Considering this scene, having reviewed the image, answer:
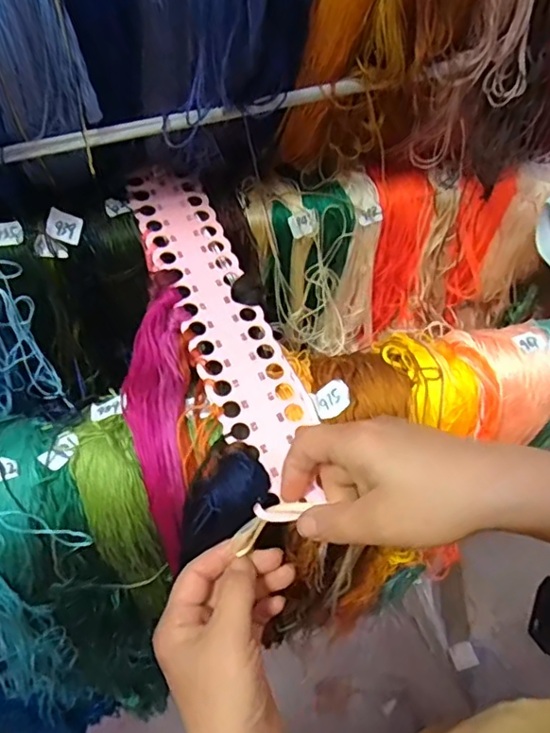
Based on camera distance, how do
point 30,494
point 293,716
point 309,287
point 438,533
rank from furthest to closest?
point 293,716, point 309,287, point 30,494, point 438,533

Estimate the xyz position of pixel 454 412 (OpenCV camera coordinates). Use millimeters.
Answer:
(120, 31, 376)

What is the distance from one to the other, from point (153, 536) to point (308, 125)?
30.7 centimetres

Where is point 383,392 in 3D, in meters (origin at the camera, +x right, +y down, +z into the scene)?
(0.072, 0.017, 0.372)

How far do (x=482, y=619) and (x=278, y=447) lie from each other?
3.998 feet

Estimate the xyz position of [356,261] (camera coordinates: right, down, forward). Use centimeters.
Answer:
(7.0, -9.1, 48.2)

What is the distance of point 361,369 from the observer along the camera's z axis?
1.244ft

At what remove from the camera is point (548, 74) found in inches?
15.27

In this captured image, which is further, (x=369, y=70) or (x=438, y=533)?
(x=369, y=70)

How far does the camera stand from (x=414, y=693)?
1172 millimetres

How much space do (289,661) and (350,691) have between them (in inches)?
5.69

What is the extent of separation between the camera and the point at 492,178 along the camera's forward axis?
0.442m

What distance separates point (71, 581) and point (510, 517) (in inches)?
10.74

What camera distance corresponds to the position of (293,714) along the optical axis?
3.642 feet

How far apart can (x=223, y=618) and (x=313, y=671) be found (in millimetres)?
1031

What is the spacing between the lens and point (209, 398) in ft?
1.163

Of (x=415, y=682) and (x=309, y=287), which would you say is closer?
(x=309, y=287)

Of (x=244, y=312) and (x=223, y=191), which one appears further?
(x=223, y=191)

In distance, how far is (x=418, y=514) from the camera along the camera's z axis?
0.878 ft

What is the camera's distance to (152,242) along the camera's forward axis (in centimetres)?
40.6

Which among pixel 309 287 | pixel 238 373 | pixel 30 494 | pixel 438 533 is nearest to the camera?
pixel 438 533

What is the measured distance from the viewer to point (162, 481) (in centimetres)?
33.4

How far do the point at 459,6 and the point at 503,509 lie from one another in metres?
0.298
